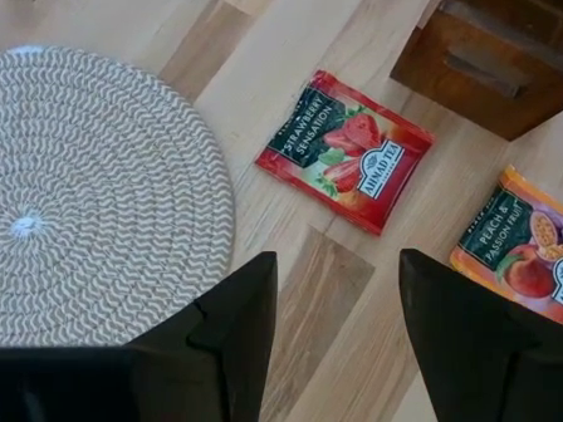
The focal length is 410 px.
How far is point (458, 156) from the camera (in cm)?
22.4
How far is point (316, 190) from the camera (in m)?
0.215
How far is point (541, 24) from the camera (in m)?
0.235
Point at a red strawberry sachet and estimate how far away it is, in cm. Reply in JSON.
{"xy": [347, 150], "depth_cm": 21.6}
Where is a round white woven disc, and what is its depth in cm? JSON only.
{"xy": [68, 216], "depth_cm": 20.1}
